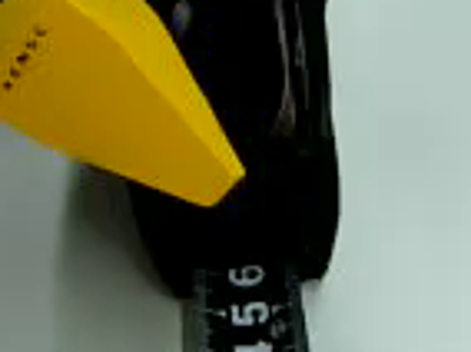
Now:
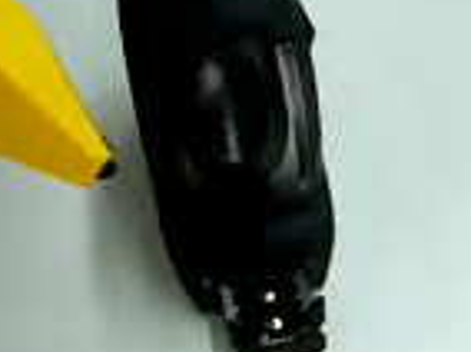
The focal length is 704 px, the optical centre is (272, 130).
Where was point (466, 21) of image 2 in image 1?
out of view
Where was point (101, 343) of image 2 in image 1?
[64, 315]
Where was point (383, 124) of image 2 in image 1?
[422, 89]
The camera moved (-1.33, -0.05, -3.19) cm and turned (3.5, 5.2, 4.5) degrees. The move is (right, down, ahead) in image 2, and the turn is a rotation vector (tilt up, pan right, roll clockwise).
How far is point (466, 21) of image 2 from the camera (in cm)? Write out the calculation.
Same point in image 1: out of view, so can't triangulate
Estimated depth ≈ 28.9 cm
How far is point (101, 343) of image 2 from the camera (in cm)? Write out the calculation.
Same point in image 1: (64, 315)
Lens distortion: too large to triangulate
Estimated depth ≈ 18.5 cm
